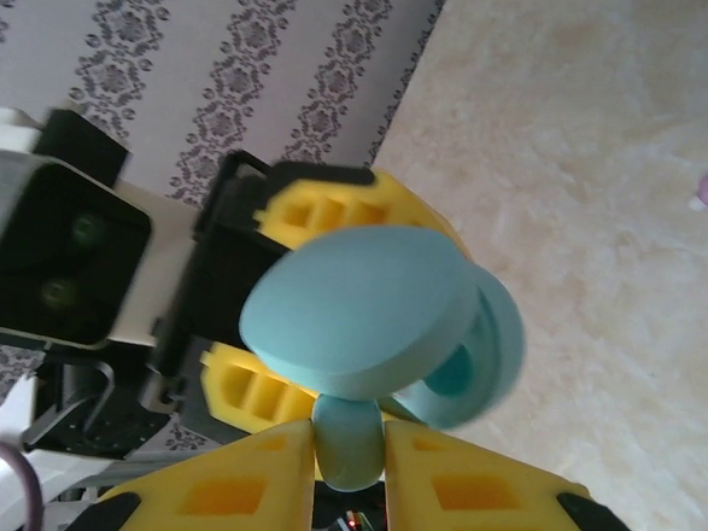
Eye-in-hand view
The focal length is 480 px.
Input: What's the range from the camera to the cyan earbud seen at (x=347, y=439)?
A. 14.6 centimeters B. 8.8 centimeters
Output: B. 8.8 centimeters
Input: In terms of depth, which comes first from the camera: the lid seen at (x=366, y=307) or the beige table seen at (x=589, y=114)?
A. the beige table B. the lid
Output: B. the lid
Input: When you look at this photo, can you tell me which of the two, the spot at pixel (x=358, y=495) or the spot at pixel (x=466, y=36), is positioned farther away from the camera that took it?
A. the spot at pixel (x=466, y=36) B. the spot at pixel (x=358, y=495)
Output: A. the spot at pixel (x=466, y=36)
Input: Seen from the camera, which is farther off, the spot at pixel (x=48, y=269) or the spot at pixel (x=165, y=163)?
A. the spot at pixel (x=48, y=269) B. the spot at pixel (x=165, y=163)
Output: B. the spot at pixel (x=165, y=163)
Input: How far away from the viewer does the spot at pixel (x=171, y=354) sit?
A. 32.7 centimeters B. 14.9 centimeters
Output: B. 14.9 centimeters
